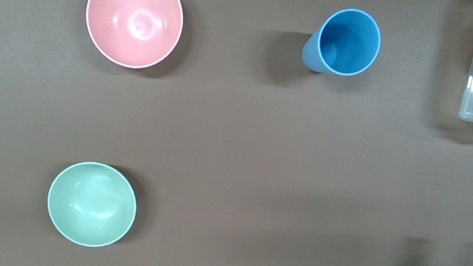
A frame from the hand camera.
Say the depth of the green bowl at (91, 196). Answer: Estimated at 579 mm.
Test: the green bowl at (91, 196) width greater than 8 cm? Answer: Yes
